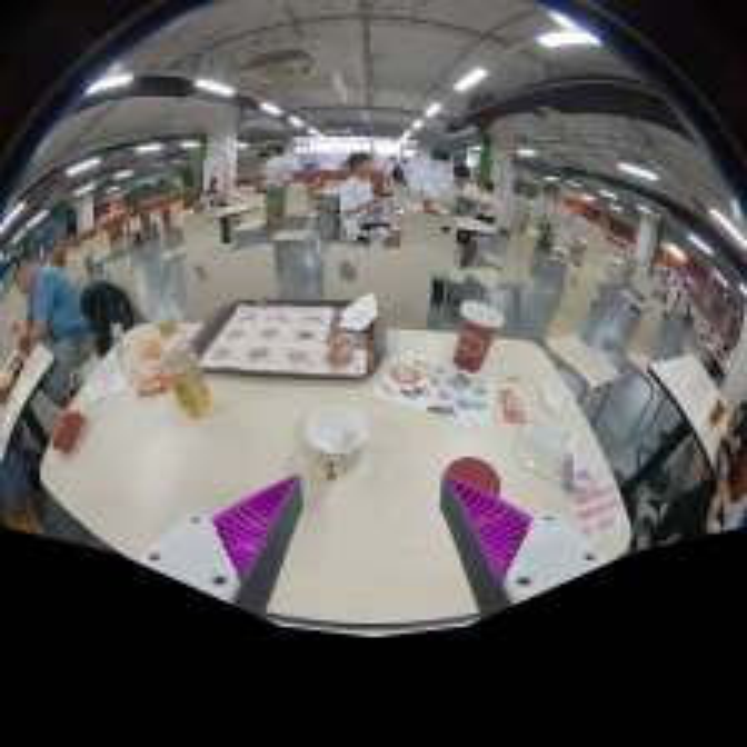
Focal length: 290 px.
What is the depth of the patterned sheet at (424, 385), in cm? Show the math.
True size ≈ 20.9 cm
Opposite edges: (386, 373), (491, 406)
Size in the image = sqrt((491 - 386)^2 + (406 - 373)^2) = 110 px
Distance from the camera = focal length * true size / size in the image = 290 * 20.9 / 110 = 55.1 cm
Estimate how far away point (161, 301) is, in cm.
229.4
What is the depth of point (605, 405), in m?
1.586
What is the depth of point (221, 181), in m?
4.600
